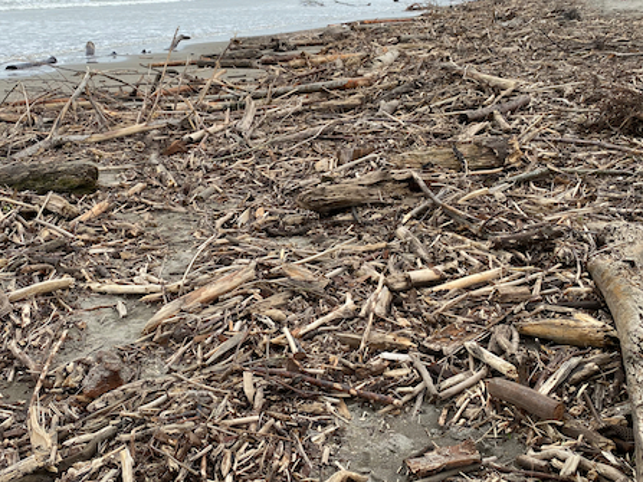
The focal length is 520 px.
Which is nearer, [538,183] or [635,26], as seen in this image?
[538,183]

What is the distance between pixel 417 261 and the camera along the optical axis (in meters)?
3.58

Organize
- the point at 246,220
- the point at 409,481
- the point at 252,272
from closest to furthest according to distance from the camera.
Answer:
the point at 409,481 → the point at 252,272 → the point at 246,220

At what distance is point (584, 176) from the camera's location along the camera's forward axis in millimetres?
4700

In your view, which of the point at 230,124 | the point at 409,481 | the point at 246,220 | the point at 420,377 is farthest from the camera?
the point at 230,124

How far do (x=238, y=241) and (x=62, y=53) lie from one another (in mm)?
15850

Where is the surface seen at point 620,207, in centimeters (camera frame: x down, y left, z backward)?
(-26, -221, -413)

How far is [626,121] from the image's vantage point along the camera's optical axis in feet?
18.4

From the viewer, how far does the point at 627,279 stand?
2953 mm

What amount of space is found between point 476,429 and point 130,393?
1616mm

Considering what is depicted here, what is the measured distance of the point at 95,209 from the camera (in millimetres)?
4407

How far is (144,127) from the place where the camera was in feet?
20.6

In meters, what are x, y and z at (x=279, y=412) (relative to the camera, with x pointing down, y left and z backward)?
(0.80, 0.20, -2.49)

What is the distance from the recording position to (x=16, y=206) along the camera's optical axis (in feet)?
14.4

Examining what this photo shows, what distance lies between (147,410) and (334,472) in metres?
0.89

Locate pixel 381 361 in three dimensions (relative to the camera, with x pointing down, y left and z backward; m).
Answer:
(0.62, -0.30, -2.76)

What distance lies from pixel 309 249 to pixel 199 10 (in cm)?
3986

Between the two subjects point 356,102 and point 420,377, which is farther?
point 356,102

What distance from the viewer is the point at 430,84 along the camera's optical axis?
25.1 feet

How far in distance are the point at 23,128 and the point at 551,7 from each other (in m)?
26.1

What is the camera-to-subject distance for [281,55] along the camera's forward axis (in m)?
13.6

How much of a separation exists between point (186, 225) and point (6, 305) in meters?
1.60

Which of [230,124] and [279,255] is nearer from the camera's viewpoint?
[279,255]
